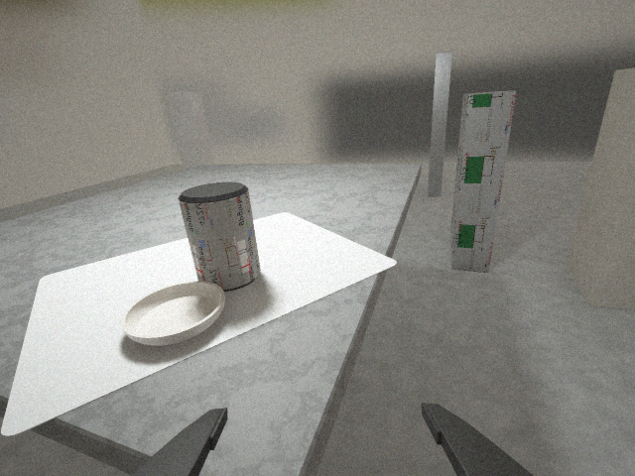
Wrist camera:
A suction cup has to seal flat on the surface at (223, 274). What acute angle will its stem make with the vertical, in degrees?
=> 90
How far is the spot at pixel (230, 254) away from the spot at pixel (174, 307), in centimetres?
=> 7.8
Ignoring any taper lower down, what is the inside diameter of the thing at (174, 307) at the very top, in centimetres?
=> 8.7
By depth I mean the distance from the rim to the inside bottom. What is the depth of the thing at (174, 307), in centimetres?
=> 1.3
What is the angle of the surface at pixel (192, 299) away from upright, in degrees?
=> 88
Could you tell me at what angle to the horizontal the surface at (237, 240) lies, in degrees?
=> 90
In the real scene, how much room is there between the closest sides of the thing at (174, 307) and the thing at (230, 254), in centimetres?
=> 0.4
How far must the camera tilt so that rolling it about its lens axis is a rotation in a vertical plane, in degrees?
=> 23
